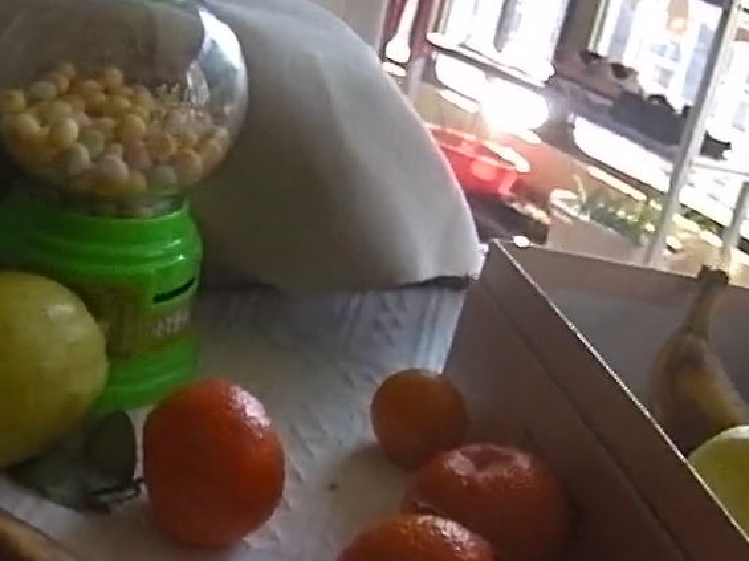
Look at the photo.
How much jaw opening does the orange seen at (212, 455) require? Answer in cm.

The orange seen at (212, 455) has a width of 3.9 cm.

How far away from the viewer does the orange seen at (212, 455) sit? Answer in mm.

The camera is separated from the orange seen at (212, 455) by 265 mm.

